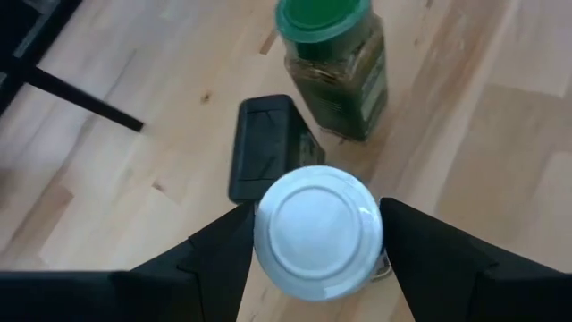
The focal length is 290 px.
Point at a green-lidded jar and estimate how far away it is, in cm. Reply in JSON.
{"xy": [335, 66], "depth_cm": 13.7}
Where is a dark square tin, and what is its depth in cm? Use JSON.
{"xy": [263, 147], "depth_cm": 14.3}
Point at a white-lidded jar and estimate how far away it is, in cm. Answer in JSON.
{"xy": [317, 230], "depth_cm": 9.4}
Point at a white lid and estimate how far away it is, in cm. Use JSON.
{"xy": [269, 227], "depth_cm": 9.8}
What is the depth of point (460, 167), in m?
0.19
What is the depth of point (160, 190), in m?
0.26
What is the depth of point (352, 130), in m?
0.20
